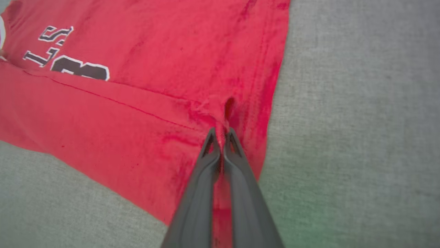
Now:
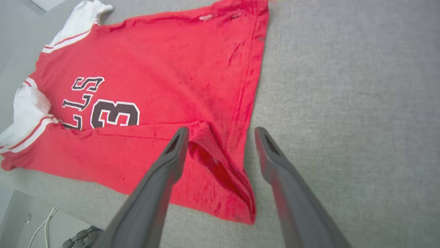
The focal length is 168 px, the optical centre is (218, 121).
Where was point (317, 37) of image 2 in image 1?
[357, 85]
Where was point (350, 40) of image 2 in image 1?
[405, 99]
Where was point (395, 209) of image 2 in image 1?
out of view
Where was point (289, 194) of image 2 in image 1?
on the gripper
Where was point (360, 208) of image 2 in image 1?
out of view
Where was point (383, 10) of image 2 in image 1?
out of view
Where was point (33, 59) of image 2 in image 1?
out of view
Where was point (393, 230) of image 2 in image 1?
out of view
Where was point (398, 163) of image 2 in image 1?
out of view
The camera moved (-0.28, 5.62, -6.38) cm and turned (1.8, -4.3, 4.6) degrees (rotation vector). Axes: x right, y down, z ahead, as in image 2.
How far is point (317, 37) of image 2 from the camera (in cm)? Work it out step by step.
In image 1: (357, 85)
Lens distortion: small
With the camera's turn undone = (357, 85) rotated by (-1.8, 4.3, -4.6) degrees = (375, 76)
Shift in x = 375 − 317 = 58 px
Pixels from centre = 375 − 218 = 157 px
Depth = (focal length × move right − pixels from centre × move ahead) ÷ shift = (168 × (-0.28) − 157 × (-6.38)) ÷ 58 = (-47.04 − (-1001.66)) ÷ 58 = 954.62 ÷ 58 = 16.5 cm
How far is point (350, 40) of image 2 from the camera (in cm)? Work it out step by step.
In image 1: (405, 99)
Lens distortion: too large to triangulate
Depth by eye ≈ 15.3 cm
